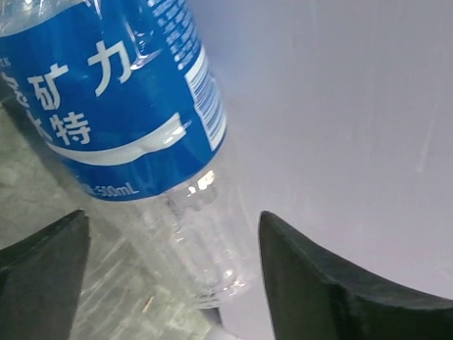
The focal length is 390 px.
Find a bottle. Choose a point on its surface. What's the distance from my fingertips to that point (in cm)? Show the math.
Where the fingertips would meet: at (172, 221), depth ≈ 14.9 cm
Bottle: at (85, 21), depth ≈ 9.9 cm
Forward = object depth − fingertip depth = 9.9 − 14.9 = -5.0 cm
Right of the fingertips ≈ -2.1 cm
Down from the fingertips ≈ -5.8 cm
Straight-line distance = √(forward² + right² + down²) = √((-5.0)² + (-2.1)² + (-5.8)²) = 7.9 cm
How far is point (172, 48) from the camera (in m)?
0.114
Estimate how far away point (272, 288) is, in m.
0.123
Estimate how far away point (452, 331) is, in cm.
4.4
